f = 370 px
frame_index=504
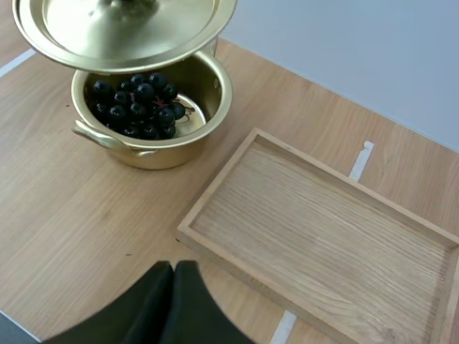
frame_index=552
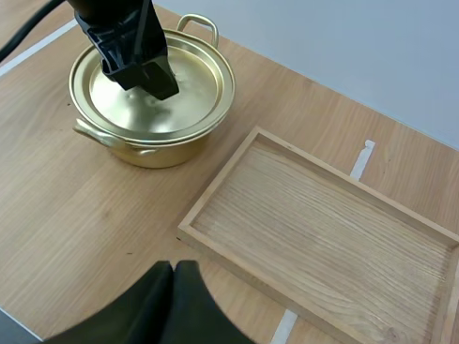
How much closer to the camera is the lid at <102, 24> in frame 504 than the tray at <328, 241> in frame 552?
112 millimetres
